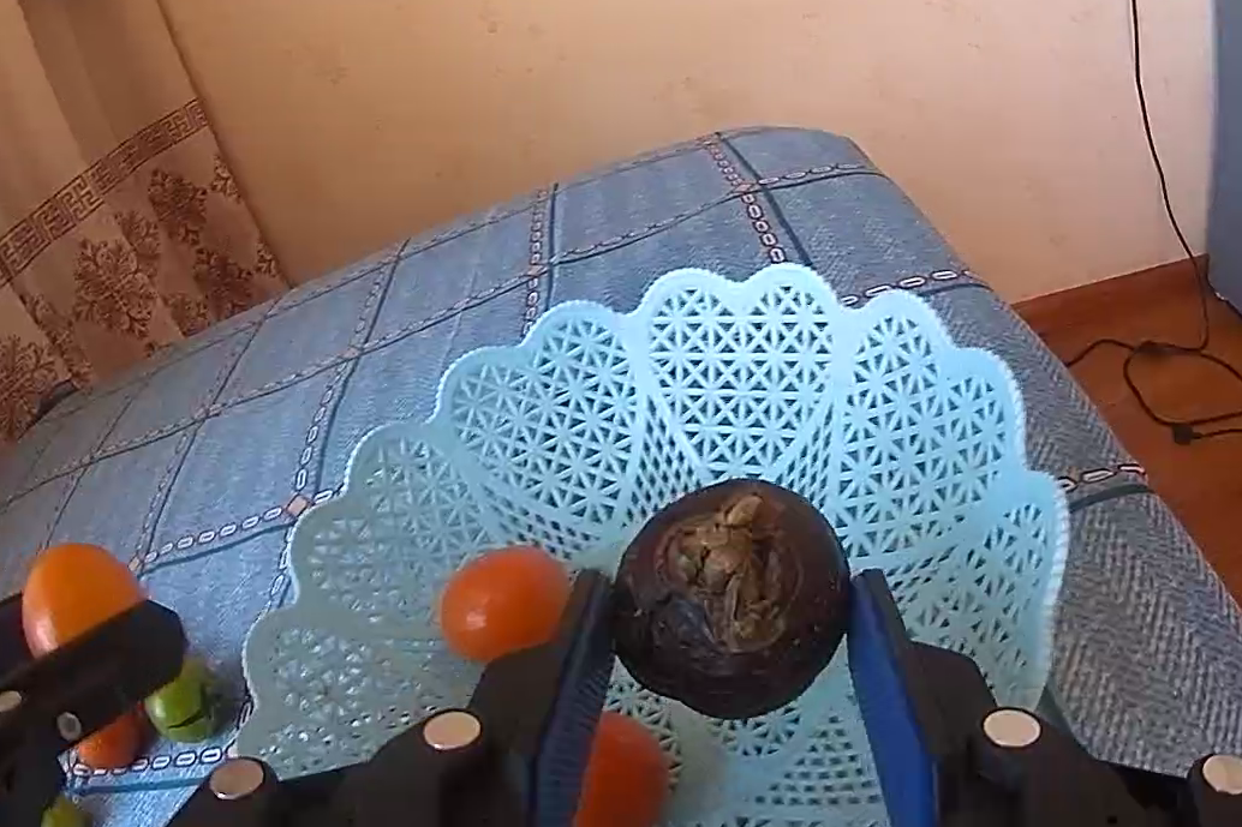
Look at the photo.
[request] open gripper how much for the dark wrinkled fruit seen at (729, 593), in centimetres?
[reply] 3.6 cm, roughly.
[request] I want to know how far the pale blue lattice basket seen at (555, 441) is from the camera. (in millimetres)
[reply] Roughly 252 mm from the viewpoint.
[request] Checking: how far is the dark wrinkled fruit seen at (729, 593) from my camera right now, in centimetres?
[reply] Close to 10.5 cm.
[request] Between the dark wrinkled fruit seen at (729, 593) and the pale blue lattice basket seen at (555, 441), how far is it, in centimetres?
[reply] About 15.9 cm, straight-line.
